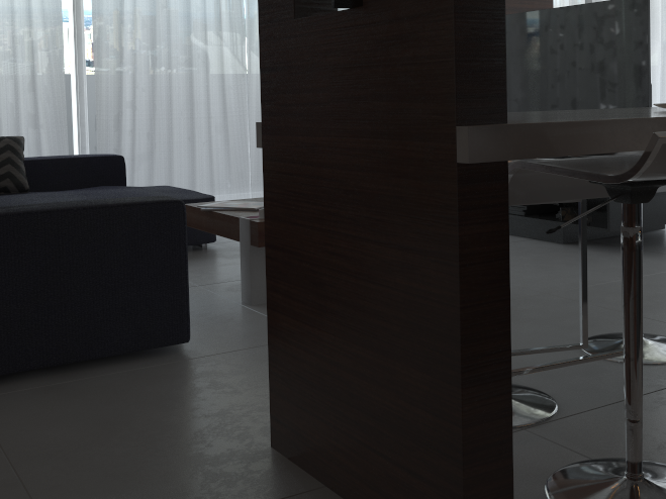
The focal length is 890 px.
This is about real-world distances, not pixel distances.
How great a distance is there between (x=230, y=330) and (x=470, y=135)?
77.8 inches

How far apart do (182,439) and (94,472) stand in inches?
9.4

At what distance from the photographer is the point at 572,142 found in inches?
59.4

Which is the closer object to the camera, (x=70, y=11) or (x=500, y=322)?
(x=500, y=322)

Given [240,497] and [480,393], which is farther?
[240,497]

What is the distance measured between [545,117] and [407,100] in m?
0.39

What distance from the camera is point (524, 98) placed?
512 cm

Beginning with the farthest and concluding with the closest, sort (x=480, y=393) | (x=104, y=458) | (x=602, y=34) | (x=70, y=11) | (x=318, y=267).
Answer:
(x=70, y=11), (x=602, y=34), (x=104, y=458), (x=318, y=267), (x=480, y=393)

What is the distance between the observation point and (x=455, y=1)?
1.38 meters

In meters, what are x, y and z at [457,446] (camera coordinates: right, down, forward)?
(0.21, 0.32, 1.52)

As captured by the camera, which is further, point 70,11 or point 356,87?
point 70,11

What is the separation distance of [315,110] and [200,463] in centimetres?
85

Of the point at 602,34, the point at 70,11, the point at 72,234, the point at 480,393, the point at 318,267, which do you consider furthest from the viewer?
the point at 70,11

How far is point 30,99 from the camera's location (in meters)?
5.80

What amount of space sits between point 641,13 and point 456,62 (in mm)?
3319

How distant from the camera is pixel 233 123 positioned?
21.4 ft

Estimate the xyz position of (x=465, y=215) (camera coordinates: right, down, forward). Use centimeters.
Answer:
(22, -6, 145)

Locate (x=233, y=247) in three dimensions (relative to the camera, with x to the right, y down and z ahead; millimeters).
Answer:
(-547, -13, 5005)

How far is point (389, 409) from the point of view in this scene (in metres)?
1.69

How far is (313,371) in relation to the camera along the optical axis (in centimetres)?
194

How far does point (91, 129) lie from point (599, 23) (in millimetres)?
3512

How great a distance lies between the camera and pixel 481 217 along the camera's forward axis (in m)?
1.47

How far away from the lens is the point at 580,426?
7.26 feet
